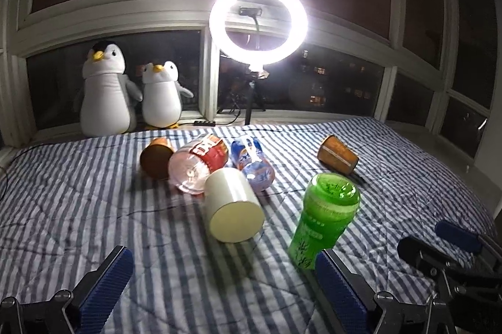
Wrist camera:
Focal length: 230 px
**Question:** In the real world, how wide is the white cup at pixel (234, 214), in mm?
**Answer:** 72 mm

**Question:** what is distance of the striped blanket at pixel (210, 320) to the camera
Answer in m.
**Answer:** 0.212 m

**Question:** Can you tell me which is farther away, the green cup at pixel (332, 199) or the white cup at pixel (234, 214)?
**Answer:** the white cup

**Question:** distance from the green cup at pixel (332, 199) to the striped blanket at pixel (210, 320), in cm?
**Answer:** 18.4 cm

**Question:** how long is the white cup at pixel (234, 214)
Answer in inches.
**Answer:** 4.3 in

